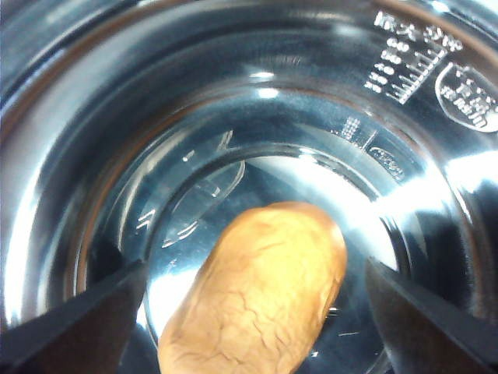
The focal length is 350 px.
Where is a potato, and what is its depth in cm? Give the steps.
Location: (251, 315)
Edge pixels: (202, 267), (316, 337)
Span in pixels = √((316 - 202)² + (337 - 267)²) = 134 px
Physical span ≈ 4.5 cm
Distance = focal length × physical span / span in pixels = 350 × 4.5 / 134 = 11.8 cm
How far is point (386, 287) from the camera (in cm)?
10.8
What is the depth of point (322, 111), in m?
0.166
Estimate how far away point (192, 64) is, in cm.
14.0
